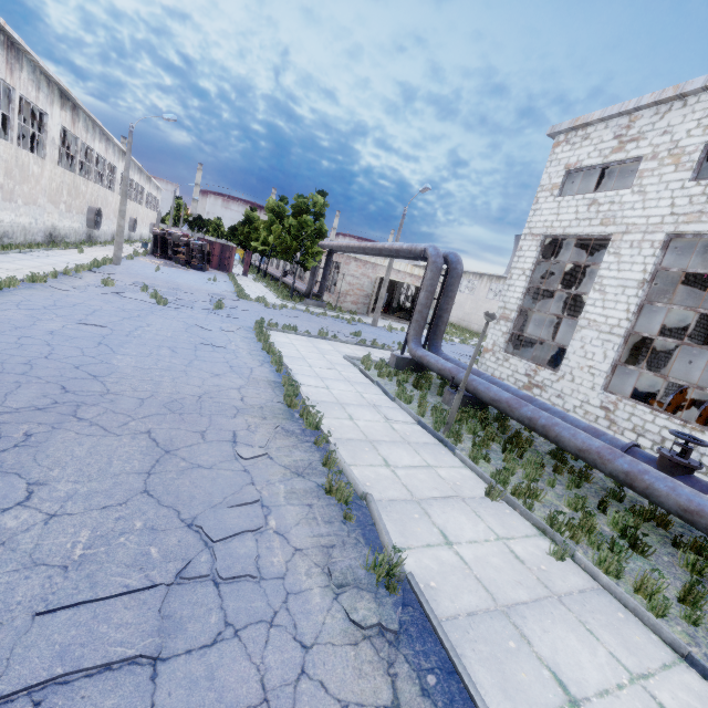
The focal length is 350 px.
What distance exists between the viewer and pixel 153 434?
5934 millimetres

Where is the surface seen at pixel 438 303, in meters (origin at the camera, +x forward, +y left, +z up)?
(15.30, -3.66, 2.18)

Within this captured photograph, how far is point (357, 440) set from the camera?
764cm

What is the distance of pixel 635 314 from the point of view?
11.3m

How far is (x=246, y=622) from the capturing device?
334 cm

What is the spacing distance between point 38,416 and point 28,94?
933 inches

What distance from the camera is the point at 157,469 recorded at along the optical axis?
511cm

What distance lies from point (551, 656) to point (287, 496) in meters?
3.63

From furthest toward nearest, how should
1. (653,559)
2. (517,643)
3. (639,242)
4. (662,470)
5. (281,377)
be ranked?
(639,242)
(281,377)
(662,470)
(653,559)
(517,643)

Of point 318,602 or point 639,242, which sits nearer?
point 318,602

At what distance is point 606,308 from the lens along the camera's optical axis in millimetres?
11977

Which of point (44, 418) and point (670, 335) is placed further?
point (670, 335)

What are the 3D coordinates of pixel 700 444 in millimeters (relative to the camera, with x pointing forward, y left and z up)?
(6824, -6686, -1738)

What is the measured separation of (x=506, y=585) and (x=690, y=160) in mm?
13146

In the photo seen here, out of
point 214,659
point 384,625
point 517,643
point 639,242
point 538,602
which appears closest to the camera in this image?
point 214,659

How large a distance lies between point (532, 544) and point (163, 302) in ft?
51.7

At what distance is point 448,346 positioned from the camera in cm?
2731

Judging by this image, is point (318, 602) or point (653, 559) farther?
point (653, 559)

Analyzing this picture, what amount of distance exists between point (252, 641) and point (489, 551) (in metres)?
3.56

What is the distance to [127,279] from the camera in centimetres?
1994

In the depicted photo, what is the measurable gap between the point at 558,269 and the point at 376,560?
16.7 meters

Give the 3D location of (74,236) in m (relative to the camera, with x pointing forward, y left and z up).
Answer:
(28.81, 22.73, 9.59)

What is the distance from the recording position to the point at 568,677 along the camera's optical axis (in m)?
3.63
